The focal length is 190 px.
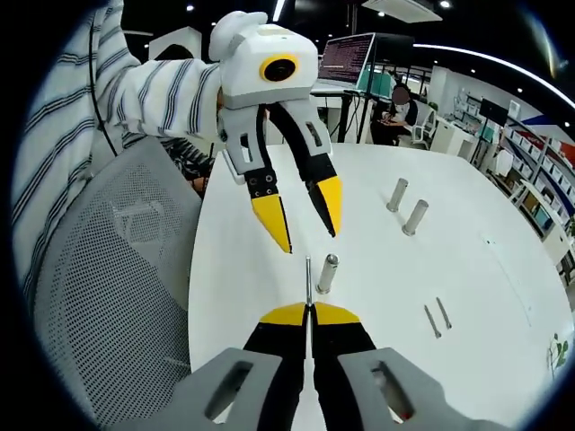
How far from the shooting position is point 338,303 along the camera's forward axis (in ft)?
0.67

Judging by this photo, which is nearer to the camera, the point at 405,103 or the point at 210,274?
the point at 210,274

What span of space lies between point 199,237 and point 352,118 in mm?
2023

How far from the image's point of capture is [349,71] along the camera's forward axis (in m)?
0.51

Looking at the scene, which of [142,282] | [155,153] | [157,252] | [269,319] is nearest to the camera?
[269,319]

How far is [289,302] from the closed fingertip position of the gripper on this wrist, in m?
0.09

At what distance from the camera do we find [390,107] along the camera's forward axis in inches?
77.13

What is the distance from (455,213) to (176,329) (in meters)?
0.58

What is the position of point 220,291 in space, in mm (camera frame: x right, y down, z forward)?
(-96, 87, 205)

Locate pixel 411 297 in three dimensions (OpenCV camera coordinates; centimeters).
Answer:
(14.6, 10.2, 20.5)

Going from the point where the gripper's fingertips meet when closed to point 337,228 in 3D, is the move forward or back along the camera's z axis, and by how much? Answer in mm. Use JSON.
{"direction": "forward", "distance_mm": 29}

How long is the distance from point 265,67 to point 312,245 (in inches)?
8.78

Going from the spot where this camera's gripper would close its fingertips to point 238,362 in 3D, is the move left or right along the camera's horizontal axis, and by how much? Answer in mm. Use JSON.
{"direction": "left", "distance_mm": 25}

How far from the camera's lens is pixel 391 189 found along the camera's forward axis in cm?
38.9

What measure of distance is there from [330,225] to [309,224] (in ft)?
0.46

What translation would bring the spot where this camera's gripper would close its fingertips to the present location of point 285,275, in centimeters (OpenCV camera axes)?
(-2.2, 0.7, 10.4)

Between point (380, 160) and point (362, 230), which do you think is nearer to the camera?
point (362, 230)

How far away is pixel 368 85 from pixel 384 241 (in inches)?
67.44

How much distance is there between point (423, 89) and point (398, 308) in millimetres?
6289

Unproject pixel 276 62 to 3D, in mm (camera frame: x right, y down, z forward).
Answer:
(-15, -102, 92)

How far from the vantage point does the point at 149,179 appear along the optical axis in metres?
0.21

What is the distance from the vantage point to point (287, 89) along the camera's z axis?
0.413ft

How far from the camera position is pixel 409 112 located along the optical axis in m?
1.78

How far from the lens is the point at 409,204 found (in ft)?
1.16

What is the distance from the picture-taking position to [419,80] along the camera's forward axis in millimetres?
3607

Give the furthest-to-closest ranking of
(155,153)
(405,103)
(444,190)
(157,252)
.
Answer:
1. (405,103)
2. (444,190)
3. (155,153)
4. (157,252)

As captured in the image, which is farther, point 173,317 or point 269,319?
point 173,317
